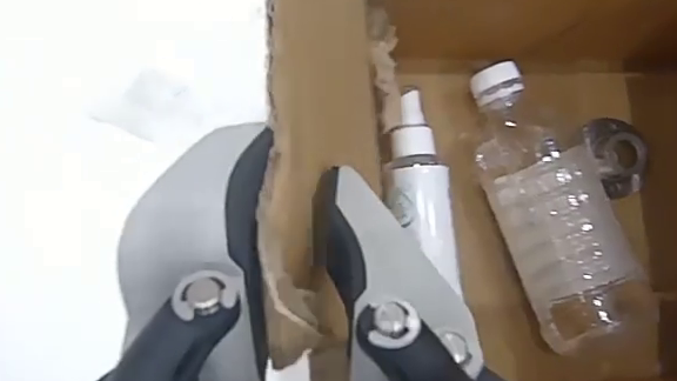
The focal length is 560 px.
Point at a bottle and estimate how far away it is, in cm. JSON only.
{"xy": [584, 281], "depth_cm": 32.2}
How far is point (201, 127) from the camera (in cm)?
37.1
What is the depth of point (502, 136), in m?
0.364
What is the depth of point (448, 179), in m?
0.342
